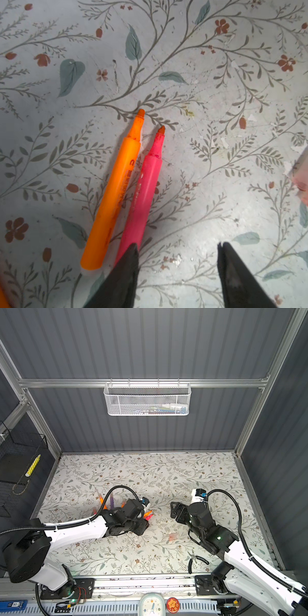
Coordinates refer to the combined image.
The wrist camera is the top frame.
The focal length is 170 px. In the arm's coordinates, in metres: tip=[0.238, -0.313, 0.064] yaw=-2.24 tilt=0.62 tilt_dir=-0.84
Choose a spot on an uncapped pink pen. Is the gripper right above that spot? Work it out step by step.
Uncapped pink pen: at (145, 197)
Going straight down, the gripper lands at: (169, 228)
Offset right in the picture ~ -0.020 m
Offset up in the picture ~ 0.025 m
Picture right, in the arm's axes = (cos(yaw), sin(yaw)) = (cos(-2.24), sin(-2.24)) = (-0.620, -0.784)
Picture up, in the arm's axes = (-sin(yaw), cos(yaw)) = (0.784, -0.620)
Move = offset right * picture right + offset up * picture up = -0.020 * (-0.620, -0.784) + 0.025 * (0.784, -0.620) = (0.032, 0.000) m
Target = tip + move = (0.238, -0.313) + (0.032, 0.000) = (0.270, -0.313) m
Length of the move = sqrt(0.032**2 + 0.000**2) = 0.032 m
Lined up (within 0.02 m)? 0.032 >= 0.02, so no
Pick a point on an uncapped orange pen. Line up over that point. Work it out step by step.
Uncapped orange pen: at (116, 192)
Going straight down, the gripper lands at: (169, 228)
Offset right in the picture ~ -0.042 m
Offset up in the picture ~ 0.029 m
Picture right, in the arm's axes = (cos(yaw), sin(yaw)) = (cos(-2.24), sin(-2.24)) = (-0.620, -0.784)
Picture up, in the arm's axes = (-sin(yaw), cos(yaw)) = (0.784, -0.620)
Move = offset right * picture right + offset up * picture up = -0.042 * (-0.620, -0.784) + 0.029 * (0.784, -0.620) = (0.049, 0.015) m
Target = tip + move = (0.238, -0.313) + (0.049, 0.015) = (0.287, -0.298) m
Length of the move = sqrt(0.049**2 + 0.015**2) = 0.051 m
Lined up already (within 0.02 m)? 0.051 >= 0.02, so no
